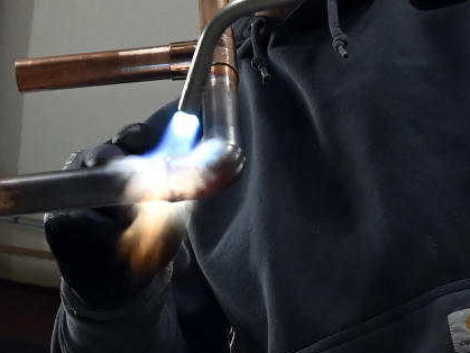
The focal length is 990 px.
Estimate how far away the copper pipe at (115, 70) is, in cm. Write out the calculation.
Edge pixels: (15, 79), (190, 60)
Actual size ≈ 19.5 cm
Size in the image = sqrt((190 - 15)^2 + (79 - 60)^2) = 176 px
Depth = focal length * actual size / size in the image = 990 * 19.5 / 176 = 109.7 cm
